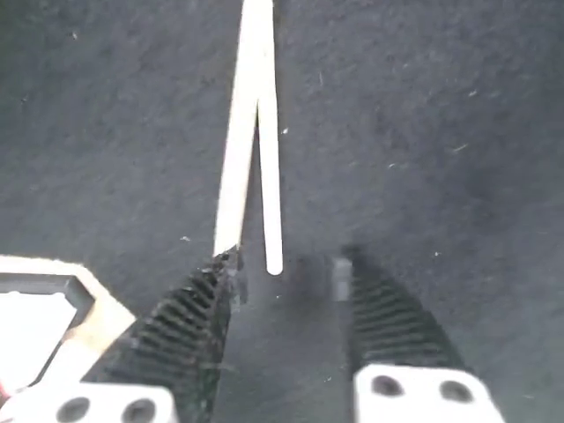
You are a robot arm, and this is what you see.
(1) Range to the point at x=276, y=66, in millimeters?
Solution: Its depth is about 122 millimeters.
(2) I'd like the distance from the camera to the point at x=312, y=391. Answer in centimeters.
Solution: Somewhere near 18 centimeters.
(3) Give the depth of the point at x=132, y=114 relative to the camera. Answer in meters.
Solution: The depth is 0.12 meters.
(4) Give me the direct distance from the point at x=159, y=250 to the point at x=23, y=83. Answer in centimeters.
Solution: 7 centimeters
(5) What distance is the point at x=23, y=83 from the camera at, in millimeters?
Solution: It's about 118 millimeters away.
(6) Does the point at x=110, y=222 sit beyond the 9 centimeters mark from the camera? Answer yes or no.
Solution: Yes
